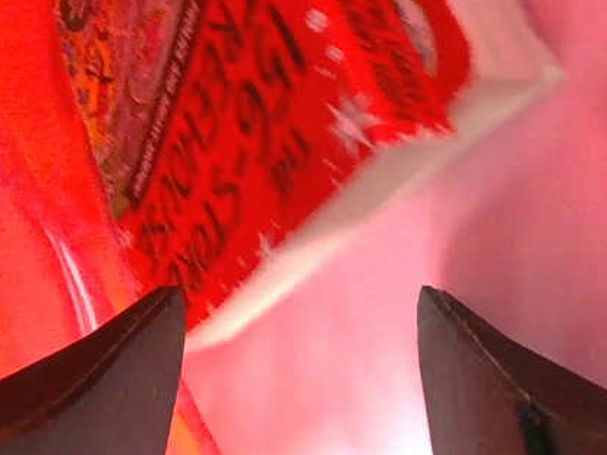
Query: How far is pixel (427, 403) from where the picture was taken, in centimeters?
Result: 13.6 cm
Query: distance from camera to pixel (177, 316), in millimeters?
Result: 145 mm
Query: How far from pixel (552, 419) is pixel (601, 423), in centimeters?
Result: 0.6 cm
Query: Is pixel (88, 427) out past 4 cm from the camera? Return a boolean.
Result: True
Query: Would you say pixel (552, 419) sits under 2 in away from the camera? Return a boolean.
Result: False
